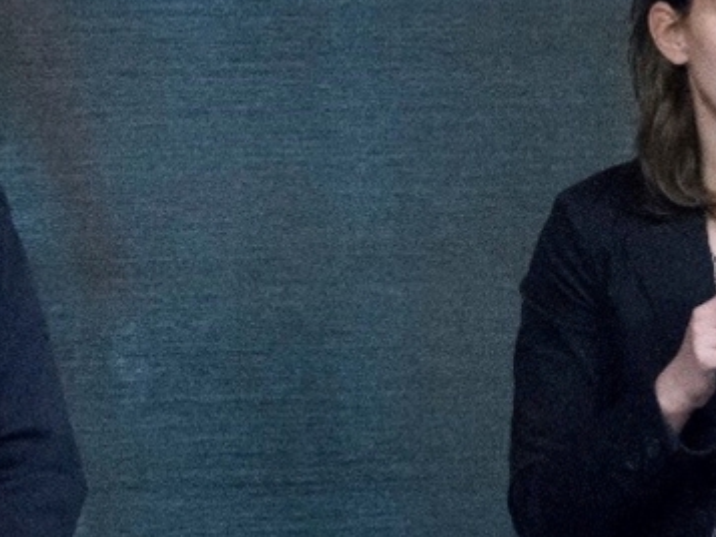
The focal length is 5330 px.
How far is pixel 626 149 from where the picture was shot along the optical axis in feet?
25.4

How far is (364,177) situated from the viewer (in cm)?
760

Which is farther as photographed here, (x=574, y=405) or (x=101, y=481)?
(x=101, y=481)

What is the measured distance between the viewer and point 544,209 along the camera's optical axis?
768cm

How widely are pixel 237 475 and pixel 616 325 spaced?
1.96m

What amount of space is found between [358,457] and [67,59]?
28.9 inches

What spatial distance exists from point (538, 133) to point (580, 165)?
8 cm

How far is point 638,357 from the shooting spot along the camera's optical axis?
5.69m

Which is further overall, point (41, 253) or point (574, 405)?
point (41, 253)

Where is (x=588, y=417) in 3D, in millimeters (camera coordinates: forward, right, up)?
(5624, 243, -157)

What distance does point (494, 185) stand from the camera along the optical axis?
7.66 m

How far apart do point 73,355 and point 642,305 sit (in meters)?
1.95

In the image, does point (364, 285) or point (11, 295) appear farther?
point (364, 285)

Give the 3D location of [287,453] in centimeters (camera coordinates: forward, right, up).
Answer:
(764, -10, -27)

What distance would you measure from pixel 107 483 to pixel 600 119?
89 cm

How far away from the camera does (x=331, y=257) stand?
299 inches

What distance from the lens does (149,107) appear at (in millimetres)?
7483

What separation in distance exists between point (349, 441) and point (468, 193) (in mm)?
396

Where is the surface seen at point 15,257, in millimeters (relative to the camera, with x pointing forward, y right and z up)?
(5539, -356, 11)

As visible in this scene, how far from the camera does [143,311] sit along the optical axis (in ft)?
24.7

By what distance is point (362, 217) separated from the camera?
7.61m
